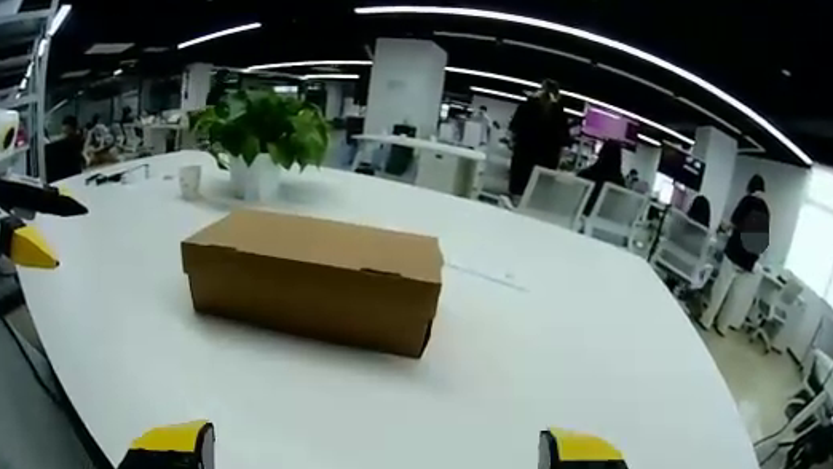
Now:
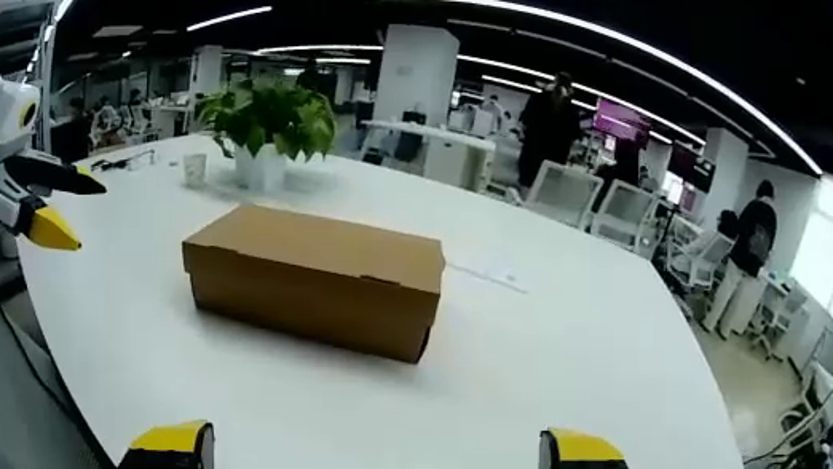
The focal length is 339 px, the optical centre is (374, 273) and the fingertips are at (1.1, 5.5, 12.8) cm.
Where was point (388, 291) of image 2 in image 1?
[388, 284]
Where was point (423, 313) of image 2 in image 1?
[424, 306]
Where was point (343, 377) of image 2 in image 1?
[345, 374]
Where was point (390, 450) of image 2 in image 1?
[396, 445]
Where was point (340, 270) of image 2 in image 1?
[340, 264]
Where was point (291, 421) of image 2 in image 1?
[293, 419]
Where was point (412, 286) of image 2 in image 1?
[412, 277]
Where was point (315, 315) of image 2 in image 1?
[315, 312]
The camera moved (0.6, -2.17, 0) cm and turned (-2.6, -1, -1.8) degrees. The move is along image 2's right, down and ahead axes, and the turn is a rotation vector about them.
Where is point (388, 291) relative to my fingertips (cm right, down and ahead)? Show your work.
In image 1: (388, 284)
Lens distortion: small
With the camera's turn undone = (388, 284) rotated by (2.6, 1, 1.8) degrees = (394, 269)
Parallax in y = 269 - 291 = -22 px
Pixels from centre = 269 - 273 = -4 px
Depth = (focal length * move down - pixels from centre * move ahead) / parallax = (339 * (-2.17) - (-4) * 0) / (-22) = (-735.63 - 0) / (-22) = -735.63 / (-22) = 33.4 cm
Right of the camera = (x - centre x) * depth / focal length = (388 - 374) * 33.4 / 339 = 1.4 cm
Down from the camera = (y - centre y) * depth / focal length = (291 - 273) * 33.4 / 339 = 1.8 cm
Offset = (right, down, depth) - fingertips = (1.4, 1.8, 33.4) - (1.1, 5.5, 12.8) = (0.3, -3.7, 20.6) cm
Between the fingers? no
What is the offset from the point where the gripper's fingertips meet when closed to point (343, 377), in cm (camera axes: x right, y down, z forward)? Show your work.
In image 1: (345, 374)
Lens distortion: small
With the camera's turn undone = (345, 374) rotated by (2.6, 1, 1.8) degrees = (348, 356)
Parallax in y = 356 - 377 = -21 px
Pixels from centre = 356 - 273 = 83 px
Depth = (focal length * move down - pixels from centre * move ahead) / parallax = (339 * (-2.17) - 83 * 0) / (-21) = (-735.63 - 0) / (-21) = -735.63 / (-21) = 35.0 cm
Right of the camera: about -3.3 cm
Down from the camera: about 11.2 cm
Offset = (right, down, depth) - fingertips = (-3.3, 11.2, 35.0) - (1.1, 5.5, 12.8) = (-4.4, 5.7, 22.2) cm
Between the fingers? no
